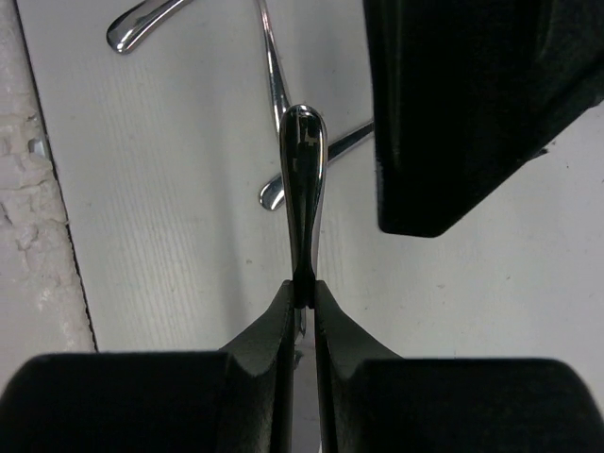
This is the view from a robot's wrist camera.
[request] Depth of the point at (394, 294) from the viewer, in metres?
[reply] 0.302 m from the camera.
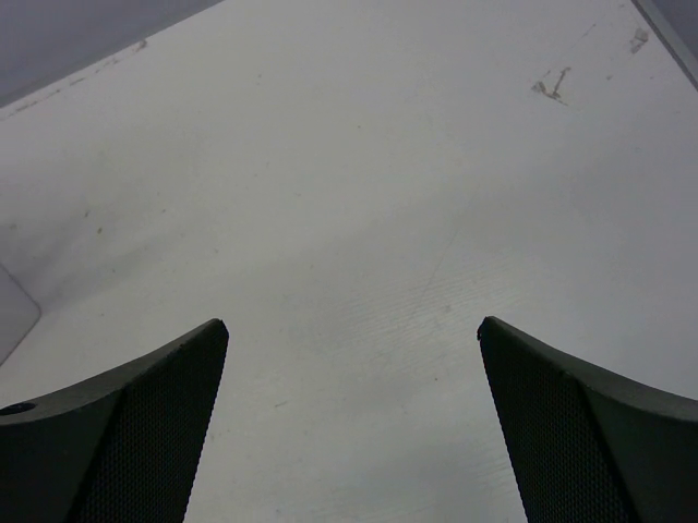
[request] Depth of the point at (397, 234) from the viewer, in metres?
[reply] 0.355 m from the camera.
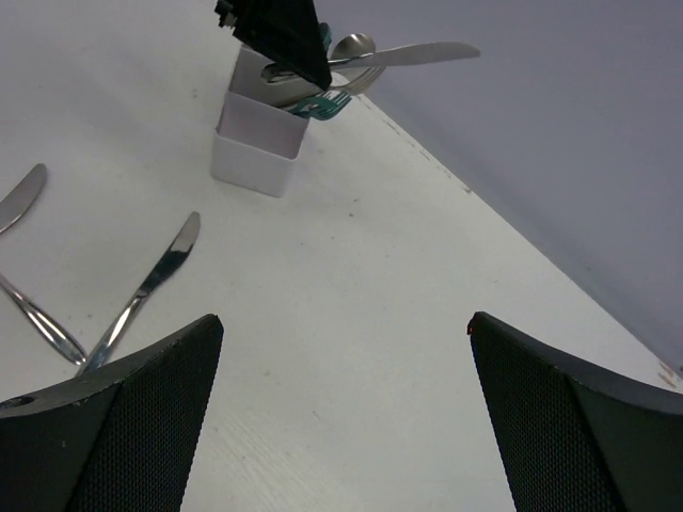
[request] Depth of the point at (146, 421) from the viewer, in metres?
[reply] 0.093 m from the camera.
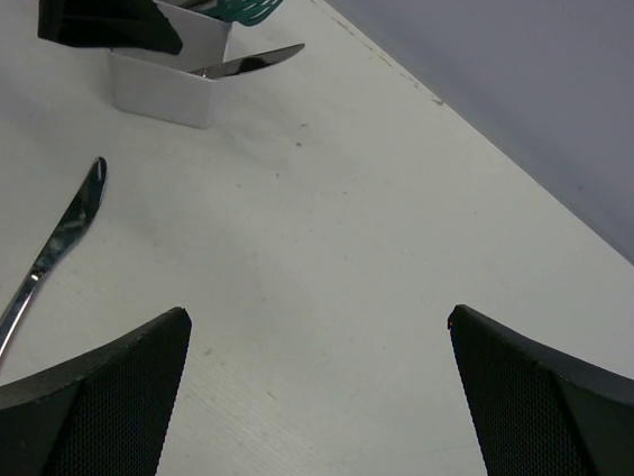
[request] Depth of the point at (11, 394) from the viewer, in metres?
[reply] 0.076 m from the camera.
